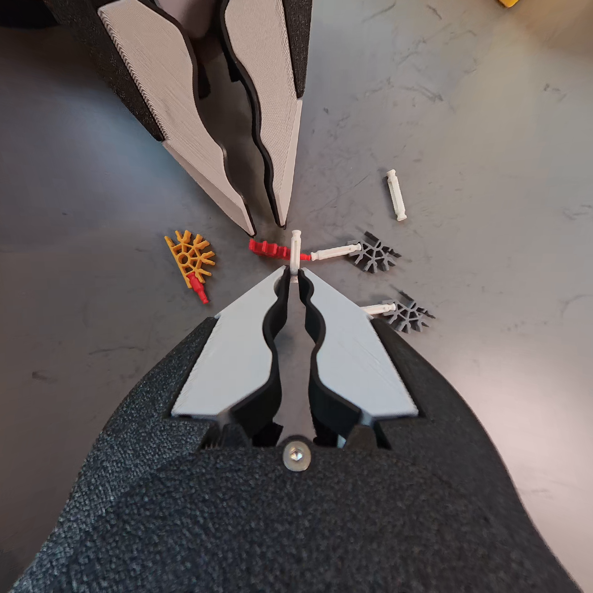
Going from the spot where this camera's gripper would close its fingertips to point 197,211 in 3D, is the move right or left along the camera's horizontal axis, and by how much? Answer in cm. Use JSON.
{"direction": "left", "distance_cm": 6.7}

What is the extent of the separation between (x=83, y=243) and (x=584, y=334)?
0.34 meters

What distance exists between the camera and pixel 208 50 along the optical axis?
0.16 m

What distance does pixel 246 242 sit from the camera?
0.553 ft

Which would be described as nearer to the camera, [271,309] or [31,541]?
[271,309]

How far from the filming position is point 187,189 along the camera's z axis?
169 millimetres

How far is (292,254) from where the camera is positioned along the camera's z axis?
150 millimetres

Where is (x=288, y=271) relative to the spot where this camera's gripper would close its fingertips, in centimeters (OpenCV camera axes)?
(-0.4, 0.1, -1.8)

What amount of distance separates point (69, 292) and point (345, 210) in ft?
0.63

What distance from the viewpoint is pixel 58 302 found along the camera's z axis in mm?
165

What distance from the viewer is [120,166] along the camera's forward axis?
0.17 m

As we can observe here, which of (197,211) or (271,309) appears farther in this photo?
(197,211)

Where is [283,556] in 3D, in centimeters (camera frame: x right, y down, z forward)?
(-0.2, 4.1, 4.0)

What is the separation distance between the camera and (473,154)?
172 mm

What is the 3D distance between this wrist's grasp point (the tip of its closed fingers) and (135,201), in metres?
0.12

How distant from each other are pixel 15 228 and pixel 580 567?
1.435 ft

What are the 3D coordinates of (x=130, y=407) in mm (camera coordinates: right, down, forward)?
(-43, 29, 65)

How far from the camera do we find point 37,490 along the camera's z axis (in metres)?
0.16

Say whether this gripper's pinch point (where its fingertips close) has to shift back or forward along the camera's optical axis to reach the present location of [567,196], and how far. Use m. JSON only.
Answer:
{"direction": "forward", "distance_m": 0.019}

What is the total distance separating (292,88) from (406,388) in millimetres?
134

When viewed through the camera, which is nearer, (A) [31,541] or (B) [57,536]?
(B) [57,536]

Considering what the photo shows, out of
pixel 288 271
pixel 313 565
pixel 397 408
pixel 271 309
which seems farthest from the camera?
pixel 288 271

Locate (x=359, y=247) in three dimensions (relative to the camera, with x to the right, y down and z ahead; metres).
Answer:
(0.042, -0.032, 0.164)

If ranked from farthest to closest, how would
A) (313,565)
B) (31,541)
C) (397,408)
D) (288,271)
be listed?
(31,541)
(288,271)
(397,408)
(313,565)

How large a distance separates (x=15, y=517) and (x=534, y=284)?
0.38 m

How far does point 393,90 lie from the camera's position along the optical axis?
6.80 inches
